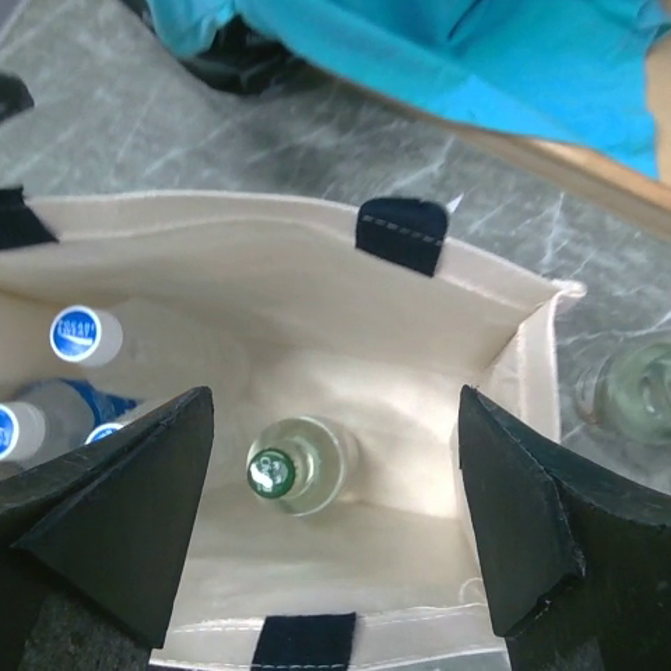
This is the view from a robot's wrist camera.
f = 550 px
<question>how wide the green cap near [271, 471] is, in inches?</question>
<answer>1.0 inches</answer>
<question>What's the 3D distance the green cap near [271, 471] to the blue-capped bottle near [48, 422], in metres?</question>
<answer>0.129 metres</answer>
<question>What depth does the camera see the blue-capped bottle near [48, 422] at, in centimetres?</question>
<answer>30.6 centimetres</answer>
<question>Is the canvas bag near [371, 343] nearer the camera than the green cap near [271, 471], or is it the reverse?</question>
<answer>The green cap</answer>
